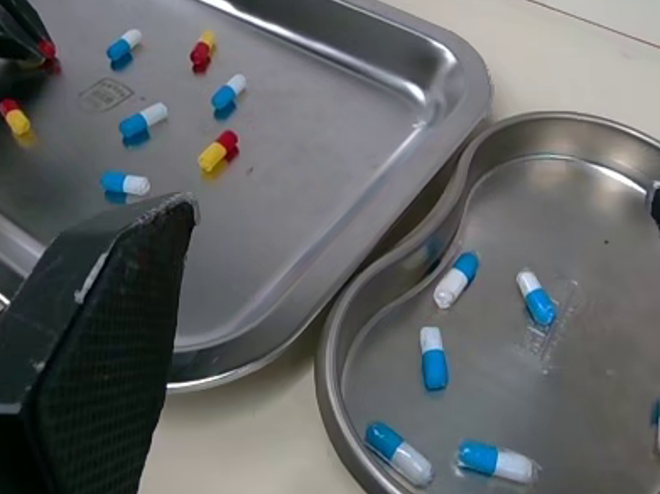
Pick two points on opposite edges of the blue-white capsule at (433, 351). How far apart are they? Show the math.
Actual size ≈ 1.9 cm
Edge pixels: (432, 327), (436, 389)
Size in the image = √((436 − 432)² + (389 − 327)²) = 62 px
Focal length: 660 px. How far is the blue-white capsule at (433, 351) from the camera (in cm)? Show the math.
Distance from the camera = focal length × actual size / size in the image = 660 × 1.9 / 62 = 20.2 cm
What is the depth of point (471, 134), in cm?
26.2
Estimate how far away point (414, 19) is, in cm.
31.1
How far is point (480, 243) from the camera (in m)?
0.245
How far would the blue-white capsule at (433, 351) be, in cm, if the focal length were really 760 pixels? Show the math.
Distance from the camera = focal length × actual size / size in the image = 760 × 1.9 / 62 = 23.3 cm
